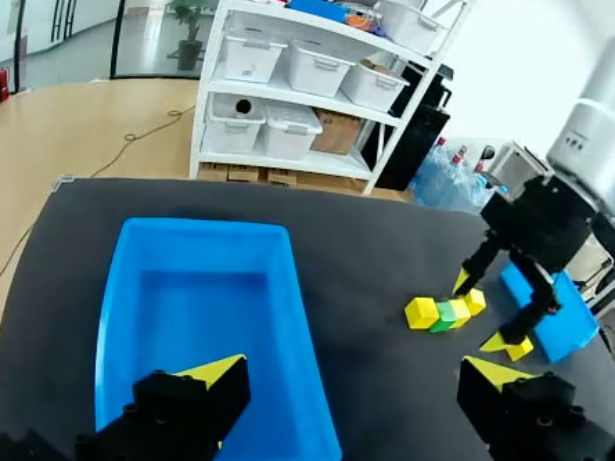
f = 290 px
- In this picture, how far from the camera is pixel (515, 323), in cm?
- approx. 21.9cm
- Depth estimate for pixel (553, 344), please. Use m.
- approx. 0.348m
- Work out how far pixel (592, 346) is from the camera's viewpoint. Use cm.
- approx. 41.7cm
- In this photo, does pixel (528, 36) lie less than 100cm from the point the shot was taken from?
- no
